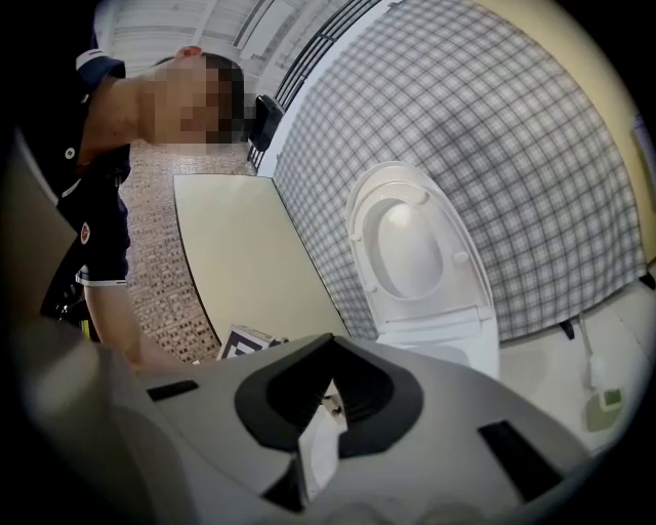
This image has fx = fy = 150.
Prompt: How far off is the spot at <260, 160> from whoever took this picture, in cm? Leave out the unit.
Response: 264

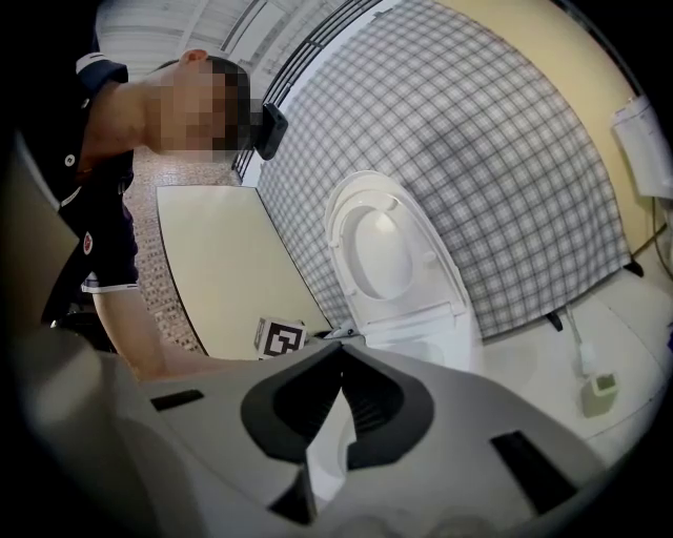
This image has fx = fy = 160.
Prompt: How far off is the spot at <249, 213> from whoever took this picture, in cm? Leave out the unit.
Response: 119

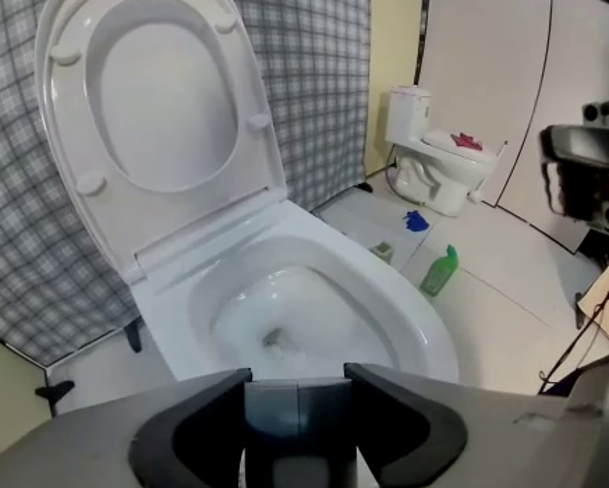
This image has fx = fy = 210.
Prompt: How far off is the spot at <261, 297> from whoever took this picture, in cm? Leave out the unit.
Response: 44

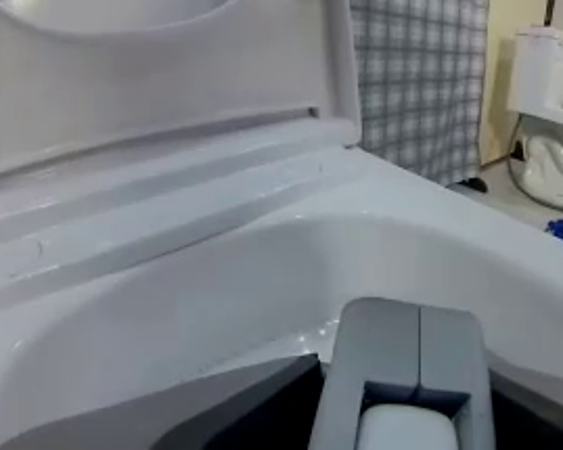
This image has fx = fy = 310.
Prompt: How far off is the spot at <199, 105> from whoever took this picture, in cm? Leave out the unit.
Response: 23

